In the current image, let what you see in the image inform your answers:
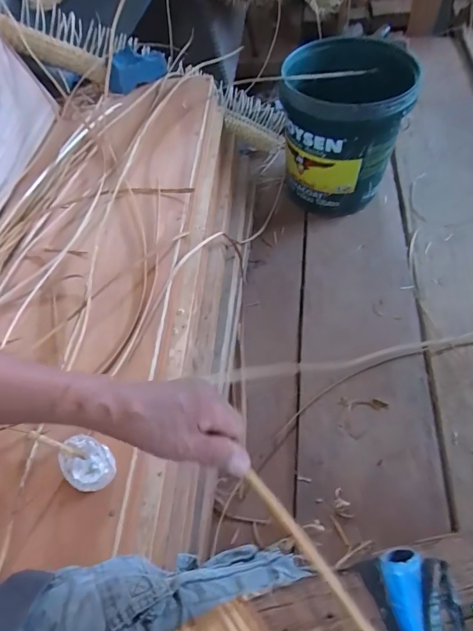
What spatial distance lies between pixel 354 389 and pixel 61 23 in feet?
3.24

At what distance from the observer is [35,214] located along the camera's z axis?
693mm

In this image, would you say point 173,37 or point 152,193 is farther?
point 173,37

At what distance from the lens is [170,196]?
71.3 centimetres

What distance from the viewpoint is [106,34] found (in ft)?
2.92

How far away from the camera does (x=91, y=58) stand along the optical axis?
89.1cm

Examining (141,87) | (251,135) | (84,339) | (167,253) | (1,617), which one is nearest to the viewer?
(1,617)

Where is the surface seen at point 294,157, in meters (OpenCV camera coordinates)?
(0.150, -0.409, 1.039)

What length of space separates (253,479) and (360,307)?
2.343ft

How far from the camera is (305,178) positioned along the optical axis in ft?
3.47

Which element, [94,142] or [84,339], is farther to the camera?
[94,142]

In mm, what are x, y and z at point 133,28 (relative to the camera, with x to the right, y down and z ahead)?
(-240, -671, 940)

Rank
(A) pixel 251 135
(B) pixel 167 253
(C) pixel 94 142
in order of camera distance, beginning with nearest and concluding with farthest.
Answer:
(B) pixel 167 253, (C) pixel 94 142, (A) pixel 251 135

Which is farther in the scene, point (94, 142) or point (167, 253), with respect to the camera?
point (94, 142)

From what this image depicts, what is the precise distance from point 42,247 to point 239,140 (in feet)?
2.69

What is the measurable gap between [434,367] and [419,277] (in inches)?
9.66

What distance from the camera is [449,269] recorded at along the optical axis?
3.208 ft

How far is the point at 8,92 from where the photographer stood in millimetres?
782

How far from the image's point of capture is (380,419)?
0.79 meters

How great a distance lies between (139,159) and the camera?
0.76 m

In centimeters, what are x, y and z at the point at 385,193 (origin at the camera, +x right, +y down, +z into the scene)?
(42.7, -35.0, 115.5)

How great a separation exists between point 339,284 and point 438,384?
0.32m

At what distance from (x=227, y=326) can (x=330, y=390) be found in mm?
248
